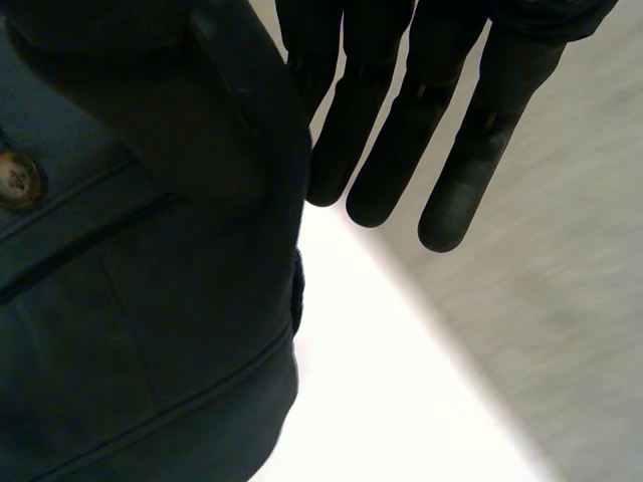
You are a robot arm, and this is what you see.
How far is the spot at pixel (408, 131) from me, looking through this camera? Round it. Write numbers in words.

fourteen centimetres

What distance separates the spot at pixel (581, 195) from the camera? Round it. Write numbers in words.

fifty-two centimetres

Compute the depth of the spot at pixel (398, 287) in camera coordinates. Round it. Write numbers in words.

sixty-six centimetres

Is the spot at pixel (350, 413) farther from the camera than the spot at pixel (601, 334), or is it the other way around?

the spot at pixel (601, 334)

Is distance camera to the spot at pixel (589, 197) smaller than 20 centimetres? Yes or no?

no

